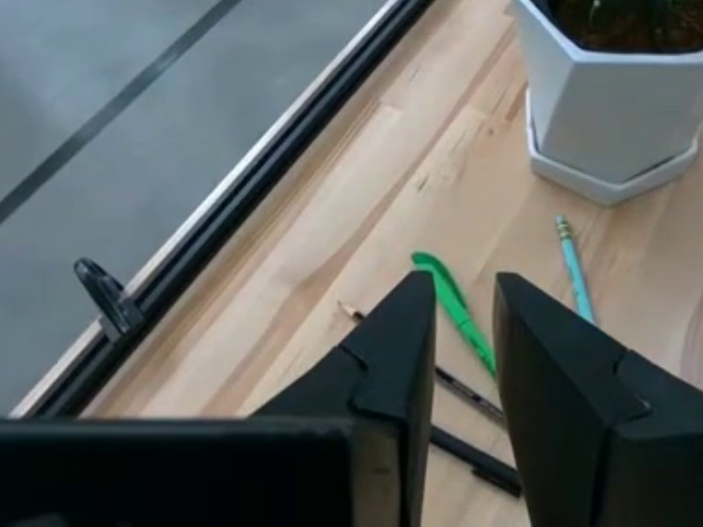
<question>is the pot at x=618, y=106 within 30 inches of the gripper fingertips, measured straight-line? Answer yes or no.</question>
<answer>Yes</answer>
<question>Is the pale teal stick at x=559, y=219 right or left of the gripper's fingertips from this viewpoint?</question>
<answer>right</answer>
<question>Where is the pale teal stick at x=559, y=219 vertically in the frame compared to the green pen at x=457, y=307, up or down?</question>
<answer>up</answer>
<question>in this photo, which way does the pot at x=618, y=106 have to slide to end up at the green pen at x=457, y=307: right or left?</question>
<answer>left</answer>
